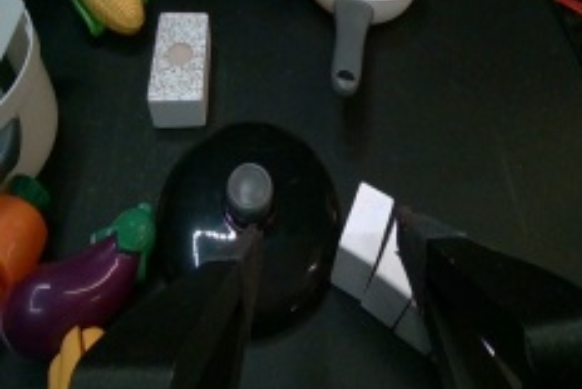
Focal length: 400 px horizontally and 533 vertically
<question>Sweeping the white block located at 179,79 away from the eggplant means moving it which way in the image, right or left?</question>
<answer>Right</answer>
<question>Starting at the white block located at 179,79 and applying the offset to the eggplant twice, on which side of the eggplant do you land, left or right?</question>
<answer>Left</answer>
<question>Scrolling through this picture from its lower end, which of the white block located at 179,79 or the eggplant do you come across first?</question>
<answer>The eggplant</answer>
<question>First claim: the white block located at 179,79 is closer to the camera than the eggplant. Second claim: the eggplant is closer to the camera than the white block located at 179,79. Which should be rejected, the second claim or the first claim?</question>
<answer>The first claim</answer>
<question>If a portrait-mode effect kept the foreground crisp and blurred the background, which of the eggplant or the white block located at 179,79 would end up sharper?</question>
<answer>The eggplant</answer>
